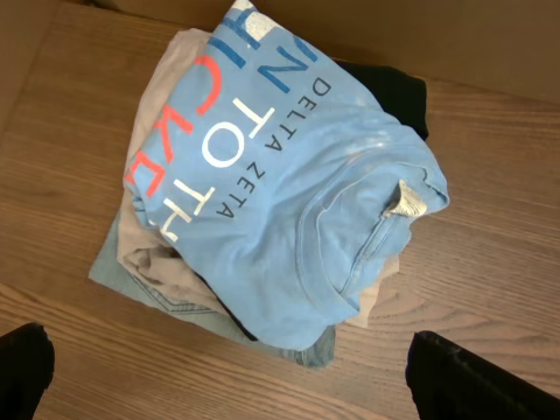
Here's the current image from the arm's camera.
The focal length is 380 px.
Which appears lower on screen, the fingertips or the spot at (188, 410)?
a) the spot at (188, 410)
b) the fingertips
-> a
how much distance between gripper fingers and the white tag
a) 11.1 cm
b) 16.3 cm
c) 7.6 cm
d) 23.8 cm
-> d
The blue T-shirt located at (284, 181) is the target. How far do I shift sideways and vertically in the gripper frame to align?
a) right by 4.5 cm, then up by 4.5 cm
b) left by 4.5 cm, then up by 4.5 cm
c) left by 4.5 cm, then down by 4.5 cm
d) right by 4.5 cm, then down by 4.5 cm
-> d
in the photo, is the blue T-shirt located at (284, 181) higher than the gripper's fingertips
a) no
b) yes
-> b
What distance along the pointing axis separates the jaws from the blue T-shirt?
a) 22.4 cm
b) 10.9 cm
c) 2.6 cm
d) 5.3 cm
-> a
